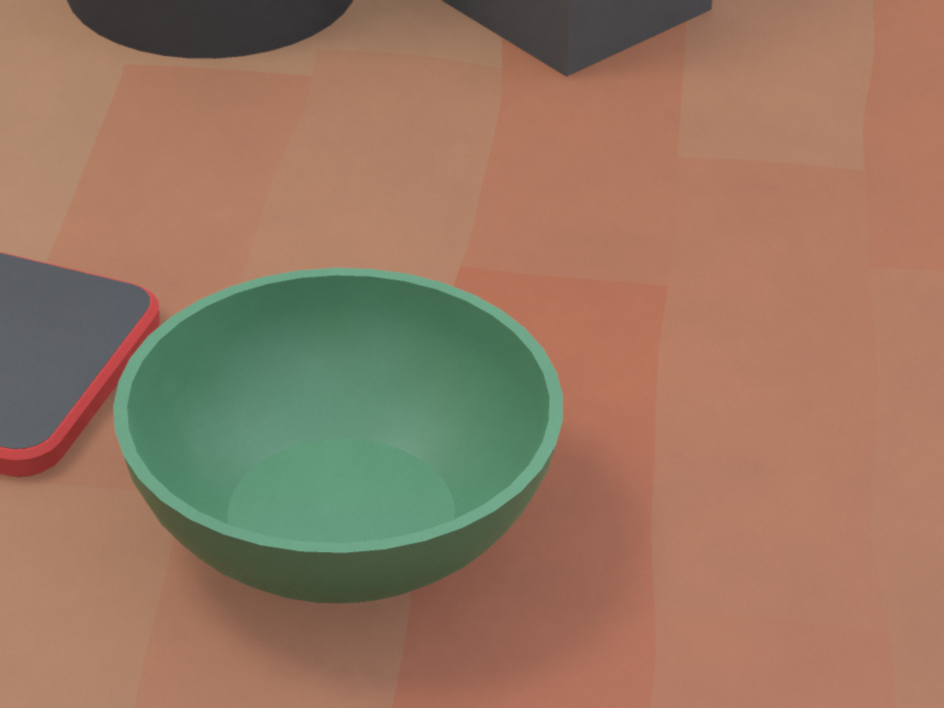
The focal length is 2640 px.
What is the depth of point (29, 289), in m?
0.657
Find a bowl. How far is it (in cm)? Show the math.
Position in the image: (338, 430)
Edges: (116, 435), (558, 435)
Apparent size = 558 - 116 = 442 px
Actual size ≈ 9.5 cm
Depth = focal length * actual size / apparent size = 2640 * 9.5 / 442 = 56.7 cm
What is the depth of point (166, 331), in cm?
59.8
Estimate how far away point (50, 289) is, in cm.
65.7
